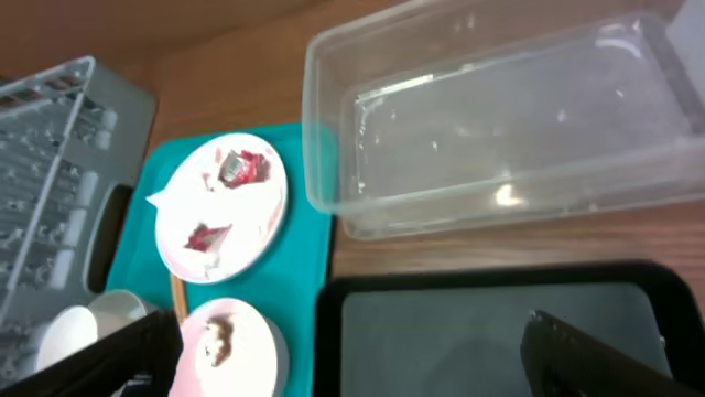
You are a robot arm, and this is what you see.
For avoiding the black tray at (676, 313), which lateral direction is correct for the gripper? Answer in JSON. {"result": "left"}
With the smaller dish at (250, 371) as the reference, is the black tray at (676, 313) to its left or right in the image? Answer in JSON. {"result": "right"}
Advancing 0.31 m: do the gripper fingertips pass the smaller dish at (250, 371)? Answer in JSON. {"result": true}
